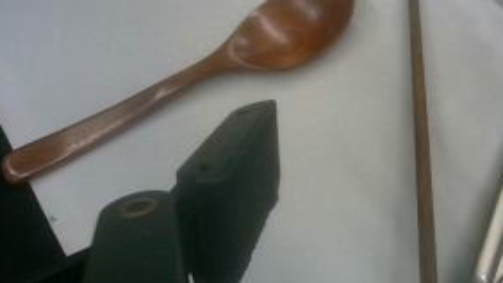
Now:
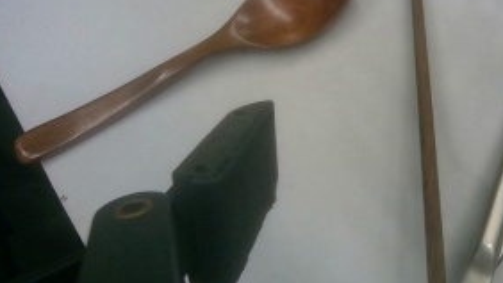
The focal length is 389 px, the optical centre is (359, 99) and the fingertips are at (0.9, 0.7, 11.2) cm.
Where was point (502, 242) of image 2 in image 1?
[496, 270]
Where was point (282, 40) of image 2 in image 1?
[280, 62]
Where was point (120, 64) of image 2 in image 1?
[114, 82]
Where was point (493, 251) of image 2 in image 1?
[486, 280]
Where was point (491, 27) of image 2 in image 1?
[488, 54]
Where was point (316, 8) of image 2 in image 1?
[314, 30]
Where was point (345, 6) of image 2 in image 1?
[343, 29]
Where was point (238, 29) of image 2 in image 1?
[235, 50]
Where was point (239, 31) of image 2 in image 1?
[237, 52]
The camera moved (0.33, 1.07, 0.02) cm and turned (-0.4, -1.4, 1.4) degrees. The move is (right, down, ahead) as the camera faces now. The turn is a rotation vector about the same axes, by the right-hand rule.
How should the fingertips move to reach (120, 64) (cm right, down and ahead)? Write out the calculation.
Same point in image 1: (114, 82)
Lens distortion: small
Corrected for the turn = (114, 82) rotated by (0.4, 1.4, -1.4) degrees = (127, 85)
Disparity in y = 85 - 64 = 21 px
Pixels from centre = 85 - 99 = -14 px
Depth = (focal length * move down - pixels from centre * move ahead) / disparity = (389 * 1.07 - (-14) * 0.02) / 21 = (416.23 - (-0.28)) / 21 = 416.51 / 21 = 19.8 cm
Right of the camera = (x - centre x) * depth / focal length = (120 - 359) * 19.8 / 389 = -12.2 cm
Down from the camera = (y - centre y) * depth / focal length = (64 - 99) * 19.8 / 389 = -1.8 cm
Offset = (right, down, depth) - fingertips = (-12.2, -1.8, 19.8) - (0.9, 0.7, 11.2) = (-13.1, -2.5, 8.6) cm
Between the fingers? no
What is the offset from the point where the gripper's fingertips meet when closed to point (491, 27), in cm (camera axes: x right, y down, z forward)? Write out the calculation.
Same point in image 1: (488, 54)
Lens distortion: small
Corrected for the turn = (488, 54) rotated by (0.4, 1.4, -1.4) degrees = (498, 48)
Disparity in y = 48 - 27 = 21 px
Pixels from centre = 48 - 99 = -51 px
Depth = (focal length * move down - pixels from centre * move ahead) / disparity = (389 * 1.07 - (-51) * 0.02) / 21 = (416.23 - (-1.02)) / 21 = 417.25 / 21 = 19.9 cm
Right of the camera = (x - centre x) * depth / focal length = (491 - 359) * 19.9 / 389 = 6.8 cm
Down from the camera = (y - centre y) * depth / focal length = (27 - 99) * 19.9 / 389 = -3.7 cm
Offset = (right, down, depth) - fingertips = (6.8, -3.7, 19.9) - (0.9, 0.7, 11.2) = (5.9, -4.4, 8.7) cm
Between the fingers? no
